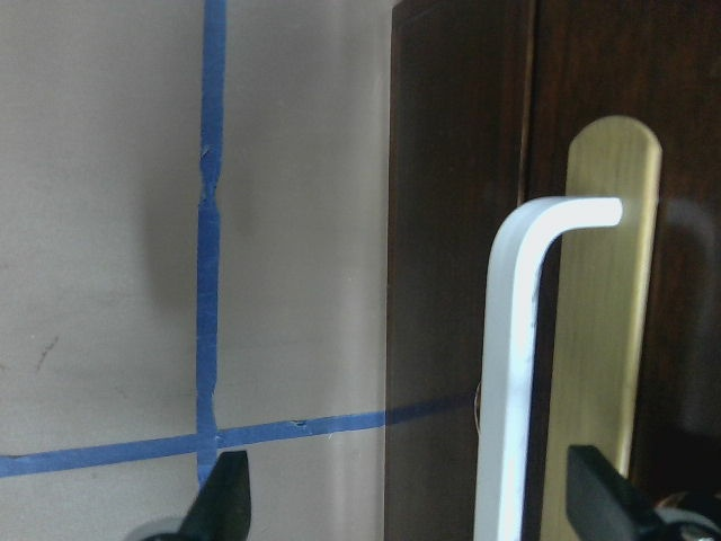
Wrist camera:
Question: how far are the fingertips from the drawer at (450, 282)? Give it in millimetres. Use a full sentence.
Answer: Measured from the fingertips, the drawer at (450, 282) is 90 mm away.

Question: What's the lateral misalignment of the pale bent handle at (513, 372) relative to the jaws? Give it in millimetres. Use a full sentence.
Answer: Taken left-right from the claw, the pale bent handle at (513, 372) is located 26 mm right.

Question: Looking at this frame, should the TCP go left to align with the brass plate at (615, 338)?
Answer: no

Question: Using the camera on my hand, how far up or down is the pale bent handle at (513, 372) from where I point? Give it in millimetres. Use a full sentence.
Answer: The up/down offset of the pale bent handle at (513, 372) from the tool axis, in the end effector's frame, is 34 mm up.

